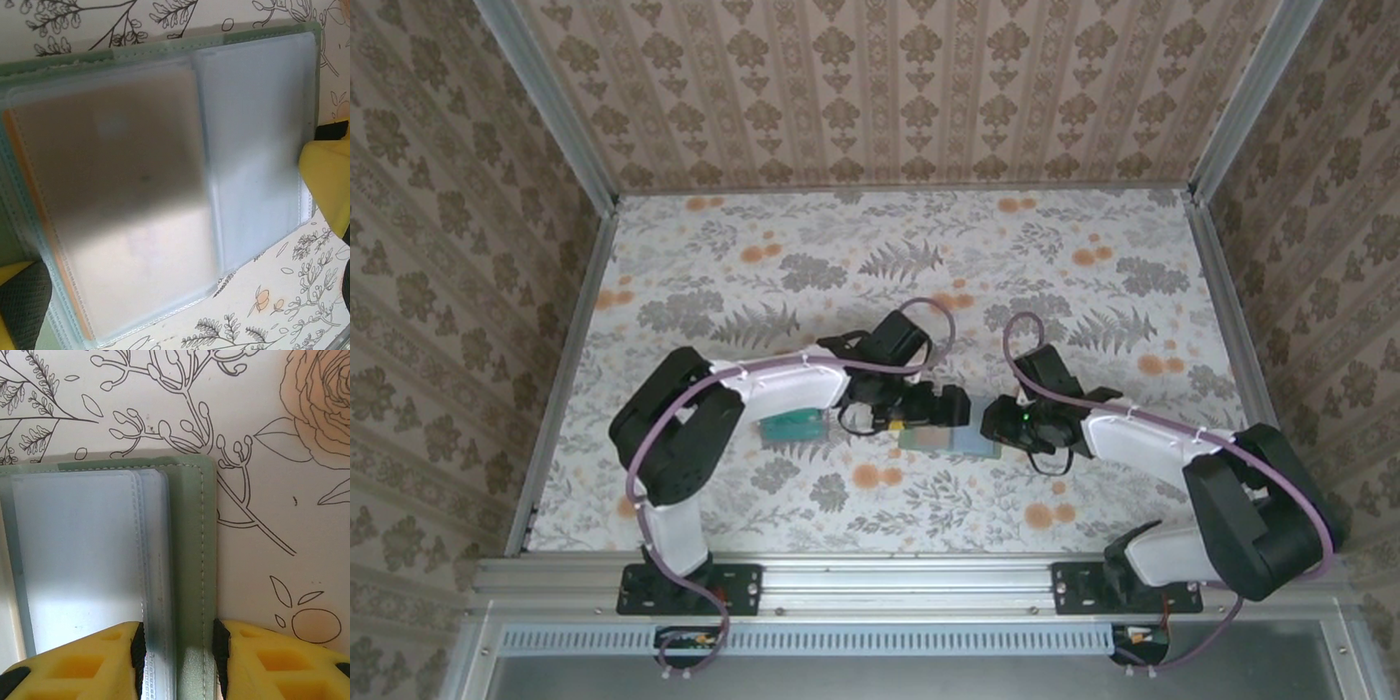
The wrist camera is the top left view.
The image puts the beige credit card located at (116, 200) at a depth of 0.099 m.
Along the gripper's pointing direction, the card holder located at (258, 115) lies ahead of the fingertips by 0.054 m.
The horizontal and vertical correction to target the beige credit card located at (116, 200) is 0.026 m left and 0.017 m up.
